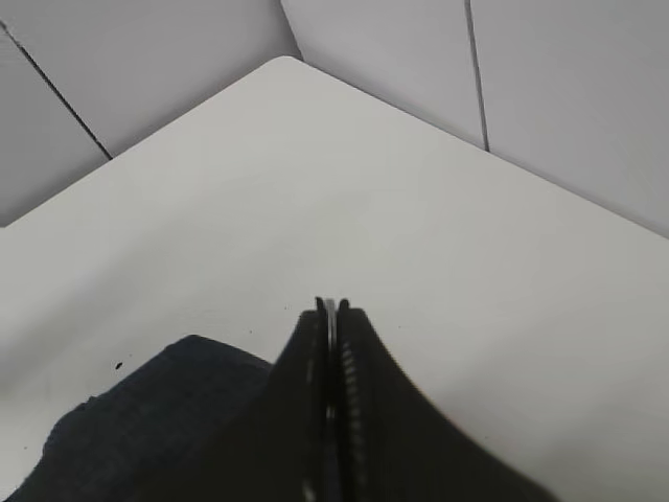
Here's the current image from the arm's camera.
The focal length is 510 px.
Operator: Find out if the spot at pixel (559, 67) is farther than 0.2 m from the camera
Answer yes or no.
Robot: yes
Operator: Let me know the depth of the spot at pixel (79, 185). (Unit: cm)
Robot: 68.0 cm
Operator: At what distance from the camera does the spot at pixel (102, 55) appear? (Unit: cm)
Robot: 63.6 cm
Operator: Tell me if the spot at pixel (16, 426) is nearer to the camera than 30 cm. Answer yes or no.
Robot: no
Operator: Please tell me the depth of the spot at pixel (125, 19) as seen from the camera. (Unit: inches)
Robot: 24.7 in
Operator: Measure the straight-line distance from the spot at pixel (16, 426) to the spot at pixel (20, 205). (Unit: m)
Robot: 0.352 m
